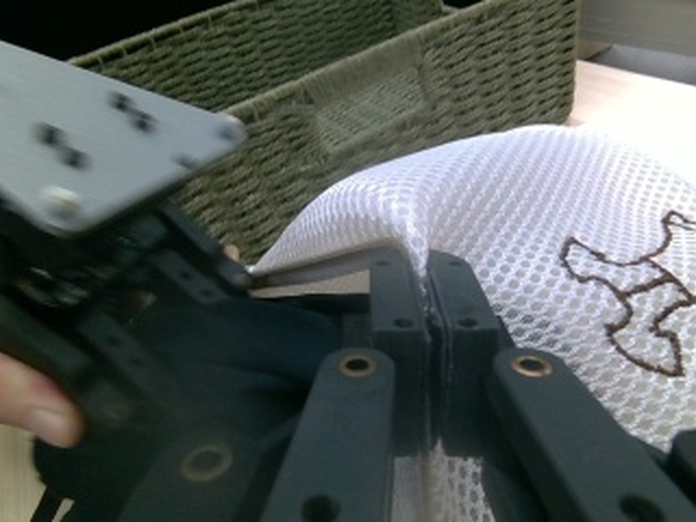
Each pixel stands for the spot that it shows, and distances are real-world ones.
The distance from the spot at pixel x=42, y=351 to the spot at pixel x=627, y=90 is forty-seven centimetres.
In this image, the depth of the spot at pixel x=81, y=375 is roughly fifteen centimetres.
The spot at pixel x=42, y=351 appears at a camera distance of fourteen centimetres.
The depth of the spot at pixel x=627, y=90 is forty-one centimetres.
The direct distance between the spot at pixel x=9, y=268 and the spot at pixel x=692, y=55 works out to one hundred seventy-two centimetres.
The camera sees the spot at pixel x=692, y=55 at a depth of one hundred thirty-one centimetres.
Given the spot at pixel x=9, y=268 and the spot at pixel x=77, y=94, the farther one from the lens is the spot at pixel x=9, y=268.
